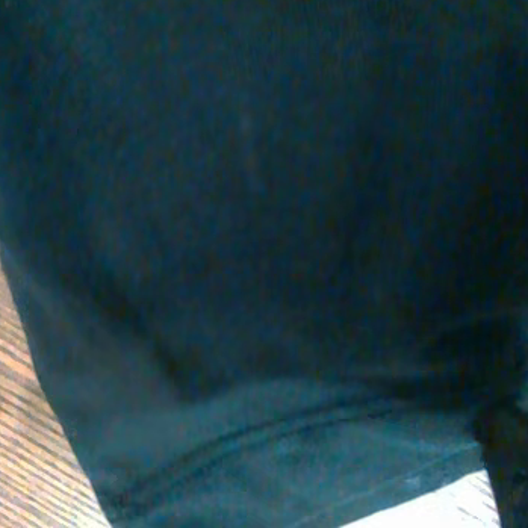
Prompt: How far should I advance the hand so its fingertips are level with the dark fabric at [341, 192] (millimetres)?
Response: 16 millimetres.

Prompt: Which side of the fingers is the dark fabric at [341, 192] on, and how far over (millimetres)?
Response: 23 millimetres right.

Prompt: camera image wise should i go up or down to be aiming at the dark fabric at [341, 192]
Response: Up.

